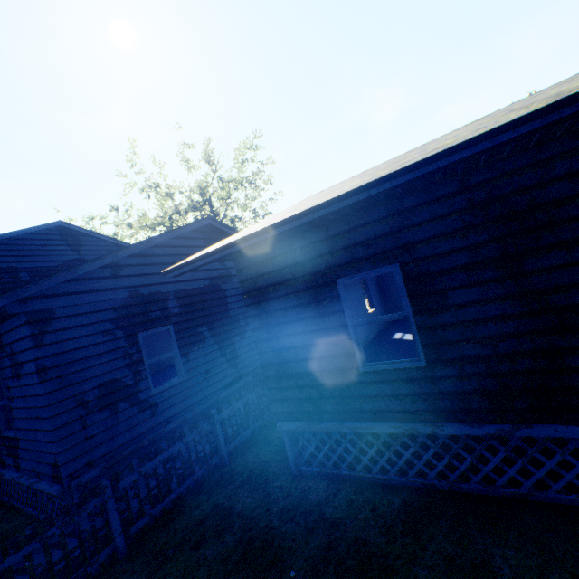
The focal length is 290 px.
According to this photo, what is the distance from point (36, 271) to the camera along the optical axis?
14.1m

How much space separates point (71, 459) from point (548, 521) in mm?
7796

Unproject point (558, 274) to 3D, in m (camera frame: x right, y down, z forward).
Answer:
(3.22, -0.18, 3.46)

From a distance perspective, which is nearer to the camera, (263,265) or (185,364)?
(263,265)

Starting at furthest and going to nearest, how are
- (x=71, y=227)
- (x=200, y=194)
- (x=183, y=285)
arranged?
1. (x=200, y=194)
2. (x=71, y=227)
3. (x=183, y=285)

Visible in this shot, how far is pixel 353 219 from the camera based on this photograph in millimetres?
4637

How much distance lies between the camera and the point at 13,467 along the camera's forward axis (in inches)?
277

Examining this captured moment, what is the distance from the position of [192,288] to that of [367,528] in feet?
24.1

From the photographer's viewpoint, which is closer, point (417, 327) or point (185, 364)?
point (417, 327)

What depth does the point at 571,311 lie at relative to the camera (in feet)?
11.3

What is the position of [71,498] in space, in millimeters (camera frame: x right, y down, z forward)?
(-4248, 4072, 5629)

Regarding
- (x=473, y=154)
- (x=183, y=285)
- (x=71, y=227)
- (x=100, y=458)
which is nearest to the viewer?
(x=473, y=154)

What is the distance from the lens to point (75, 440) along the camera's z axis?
5812 millimetres

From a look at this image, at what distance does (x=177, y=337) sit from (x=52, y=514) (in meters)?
4.45

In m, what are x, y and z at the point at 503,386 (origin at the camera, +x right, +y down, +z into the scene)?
(2.87, 1.30, 3.88)

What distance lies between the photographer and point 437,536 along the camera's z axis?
3.76m

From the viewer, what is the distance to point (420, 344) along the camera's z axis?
4332mm

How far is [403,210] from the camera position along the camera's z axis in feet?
13.9

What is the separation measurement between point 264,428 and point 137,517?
3.72 m

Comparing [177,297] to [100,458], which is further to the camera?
[177,297]

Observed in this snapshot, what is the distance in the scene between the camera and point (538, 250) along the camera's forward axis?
353 cm

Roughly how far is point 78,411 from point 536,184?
859 cm

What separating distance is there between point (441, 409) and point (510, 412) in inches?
33.0
